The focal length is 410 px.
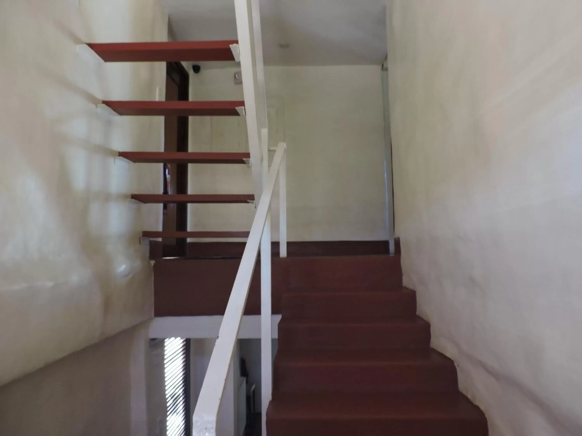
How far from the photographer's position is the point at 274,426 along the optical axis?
1.68 meters

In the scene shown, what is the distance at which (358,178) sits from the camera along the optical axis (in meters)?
4.26

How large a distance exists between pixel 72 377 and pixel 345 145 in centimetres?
324

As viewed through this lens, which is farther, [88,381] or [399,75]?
[399,75]

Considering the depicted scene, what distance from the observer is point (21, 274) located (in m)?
1.42

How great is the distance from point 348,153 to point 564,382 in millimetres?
3375

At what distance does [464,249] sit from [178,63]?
3.29 metres

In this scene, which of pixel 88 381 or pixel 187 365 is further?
pixel 187 365

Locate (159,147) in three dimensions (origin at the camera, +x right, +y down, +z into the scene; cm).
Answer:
(-96, -51, 297)

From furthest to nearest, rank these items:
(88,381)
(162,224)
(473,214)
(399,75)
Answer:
(162,224), (399,75), (88,381), (473,214)

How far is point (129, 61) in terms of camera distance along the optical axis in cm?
197

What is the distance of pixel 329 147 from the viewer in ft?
14.1

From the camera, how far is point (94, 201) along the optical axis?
1974mm

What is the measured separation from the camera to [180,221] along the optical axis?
4066 mm

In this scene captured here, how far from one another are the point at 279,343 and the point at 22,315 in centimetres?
120

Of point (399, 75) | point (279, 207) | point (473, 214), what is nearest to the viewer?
point (473, 214)

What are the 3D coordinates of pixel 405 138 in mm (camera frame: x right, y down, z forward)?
(744, -516, 2646)

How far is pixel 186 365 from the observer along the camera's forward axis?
3967 mm

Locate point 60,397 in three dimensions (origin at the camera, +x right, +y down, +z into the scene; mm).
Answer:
(-1058, 825, 1869)

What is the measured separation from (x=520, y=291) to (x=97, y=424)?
7.09ft

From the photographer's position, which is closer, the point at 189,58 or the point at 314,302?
the point at 189,58

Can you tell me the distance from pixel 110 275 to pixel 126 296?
22cm

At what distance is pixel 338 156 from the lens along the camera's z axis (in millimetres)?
4281
